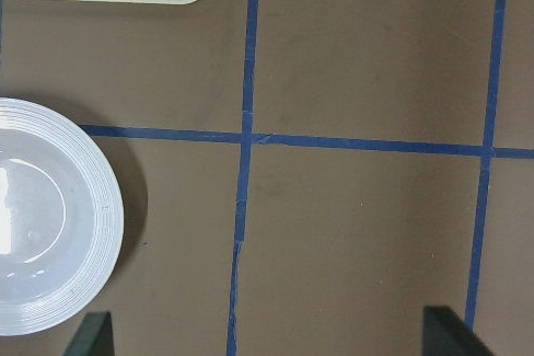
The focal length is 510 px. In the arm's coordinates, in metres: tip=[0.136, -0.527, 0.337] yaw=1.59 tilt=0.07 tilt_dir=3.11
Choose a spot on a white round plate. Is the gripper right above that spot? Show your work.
White round plate: pixel (1, 202)
Where the gripper would land: (239, 188)
Error right in the image ≈ -0.232 m
Error up in the image ≈ -0.008 m
Image right, in the arm's axes = (cos(yaw), sin(yaw)) = (cos(1.59), sin(1.59)) = (-0.019, 1.000)
Image up, in the arm's axes = (-sin(yaw), cos(yaw)) = (-1.000, -0.019)
Move = error right × image right + error up × image up = -0.232 × (-0.019, 1.000) + (-0.008) × (-1.000, -0.019) = (0.012, -0.232) m
Target = tip + move = (0.136, -0.527) + (0.012, -0.232) = (0.148, -0.759) m
Distance to move = √(0.012² + (-0.232)²) = 0.232 m
Lined up (within 0.02 m)? 0.232 ≥ 0.02, so no
